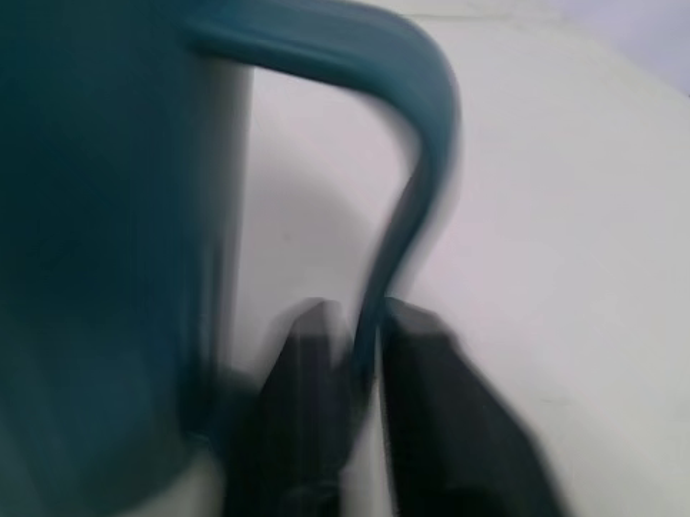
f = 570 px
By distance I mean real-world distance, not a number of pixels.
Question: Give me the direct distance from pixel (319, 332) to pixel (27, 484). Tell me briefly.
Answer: Straight line: 0.050 meters.

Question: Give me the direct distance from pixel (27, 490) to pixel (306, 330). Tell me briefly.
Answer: Straight line: 0.050 meters.

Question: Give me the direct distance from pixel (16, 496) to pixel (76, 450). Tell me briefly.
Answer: Straight line: 0.014 meters.

